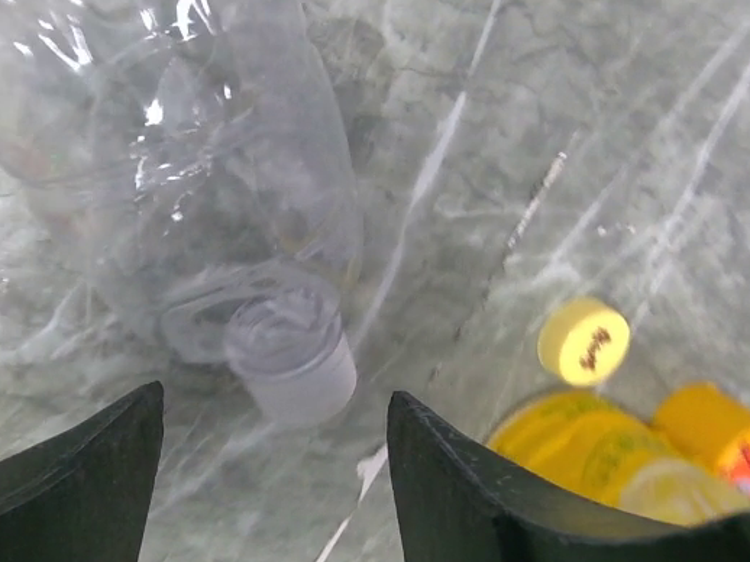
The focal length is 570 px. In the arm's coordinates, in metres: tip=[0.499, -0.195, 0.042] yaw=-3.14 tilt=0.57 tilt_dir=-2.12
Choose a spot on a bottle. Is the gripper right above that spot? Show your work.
Bottle: pixel (159, 113)
Spot straight below the gripper: (261, 373)
Gap right in the image ≈ -0.021 m
Gap up in the image ≈ 0.069 m
Image right, in the arm's axes = (cos(yaw), sin(yaw)) = (cos(-3.14), sin(-3.14)) = (-1.000, -0.002)
Image up, in the arm's axes = (-sin(yaw), cos(yaw)) = (0.002, -1.000)
Move = gap right × image right + gap up × image up = -0.021 × (-1.000, -0.002) + 0.069 × (0.002, -1.000) = (0.021, -0.069) m
New position = tip + move = (0.499, -0.195) + (0.021, -0.069) = (0.520, -0.264) m
Distance to move = √(0.021² + (-0.069)²) = 0.072 m
Lined up (within 0.02 m)? 0.072 ≥ 0.02, so no
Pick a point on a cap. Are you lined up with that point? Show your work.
Cap: pixel (584, 341)
Spot straight below the gripper: (261, 373)
Gap right in the image ≈ 0.114 m
Gap up in the image ≈ -0.003 m
Image right, in the arm's axes = (cos(yaw), sin(yaw)) = (cos(-3.14), sin(-3.14)) = (-1.000, -0.002)
Image up, in the arm's axes = (-sin(yaw), cos(yaw)) = (0.002, -1.000)
Move = gap right × image right + gap up × image up = 0.114 × (-1.000, -0.002) + (-0.003) × (0.002, -1.000) = (-0.114, 0.003) m
New position = tip + move = (0.499, -0.195) + (-0.114, 0.003) = (0.385, -0.192) m
Distance to move = √((-0.114)² + 0.003²) = 0.114 m
Lined up (within 0.02 m)? 0.114 ≥ 0.02, so no
